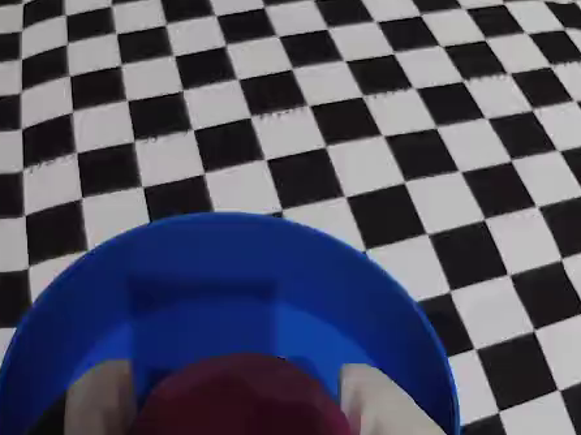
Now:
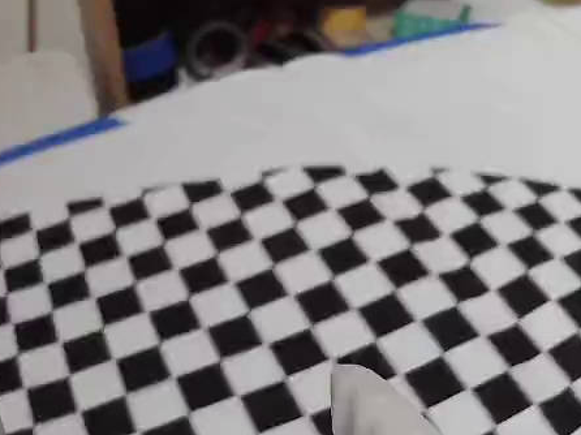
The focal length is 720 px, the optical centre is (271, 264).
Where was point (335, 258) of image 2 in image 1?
[484, 18]
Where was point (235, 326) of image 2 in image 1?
[376, 63]
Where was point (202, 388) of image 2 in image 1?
[337, 122]
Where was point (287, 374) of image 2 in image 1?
[433, 122]
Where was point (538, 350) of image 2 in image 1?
out of view
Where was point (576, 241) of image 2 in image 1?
out of view
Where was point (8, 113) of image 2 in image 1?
out of view
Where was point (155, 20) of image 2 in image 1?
out of view
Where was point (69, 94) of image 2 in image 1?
out of view
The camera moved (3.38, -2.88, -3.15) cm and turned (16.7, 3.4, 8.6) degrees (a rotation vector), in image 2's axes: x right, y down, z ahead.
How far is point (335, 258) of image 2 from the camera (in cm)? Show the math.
Same point in image 1: (484, 18)
Lens distortion: too large to triangulate
Depth ~ 33.4 cm
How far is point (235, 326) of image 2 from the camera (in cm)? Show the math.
Same point in image 1: (376, 63)
Lens distortion: too large to triangulate
Depth ~ 30.9 cm
